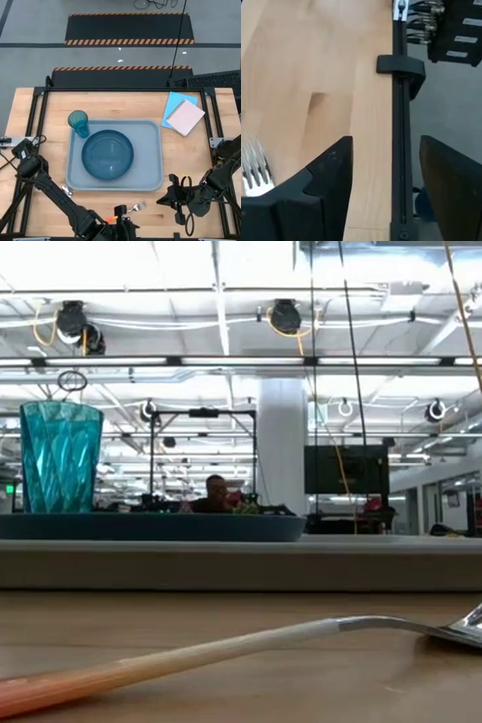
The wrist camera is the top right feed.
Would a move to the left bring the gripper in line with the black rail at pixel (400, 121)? No
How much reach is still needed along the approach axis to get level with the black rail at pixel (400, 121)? 15.2 cm
